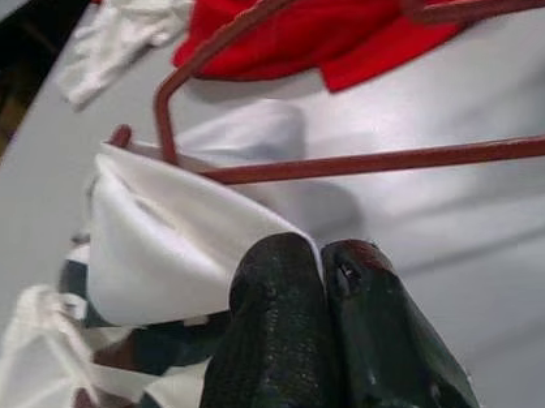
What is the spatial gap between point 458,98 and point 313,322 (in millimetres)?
254

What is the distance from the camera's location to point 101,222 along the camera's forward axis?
0.175 m

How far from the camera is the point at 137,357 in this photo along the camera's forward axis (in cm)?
26.4

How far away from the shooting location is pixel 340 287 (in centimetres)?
7.5

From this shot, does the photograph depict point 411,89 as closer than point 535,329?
No

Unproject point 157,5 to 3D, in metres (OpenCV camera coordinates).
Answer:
(-0.125, -0.215, 0.581)

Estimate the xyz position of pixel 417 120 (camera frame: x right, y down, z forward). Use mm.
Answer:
(82, -46, 299)

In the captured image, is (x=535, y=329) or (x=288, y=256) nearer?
(x=288, y=256)

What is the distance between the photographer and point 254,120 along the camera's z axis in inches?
10.99

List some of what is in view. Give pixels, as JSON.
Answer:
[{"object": "hanger bar", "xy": [437, 154]}]

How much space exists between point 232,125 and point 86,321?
0.135 m

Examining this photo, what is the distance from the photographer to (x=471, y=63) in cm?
30.0

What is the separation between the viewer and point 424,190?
0.880ft

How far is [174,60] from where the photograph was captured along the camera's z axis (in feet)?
1.639

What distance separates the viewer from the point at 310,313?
6.9 cm

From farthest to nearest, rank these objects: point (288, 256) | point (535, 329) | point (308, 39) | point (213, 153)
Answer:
point (308, 39)
point (213, 153)
point (535, 329)
point (288, 256)

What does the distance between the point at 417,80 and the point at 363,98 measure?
0.036 metres

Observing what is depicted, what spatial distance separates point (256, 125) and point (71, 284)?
14.3 centimetres
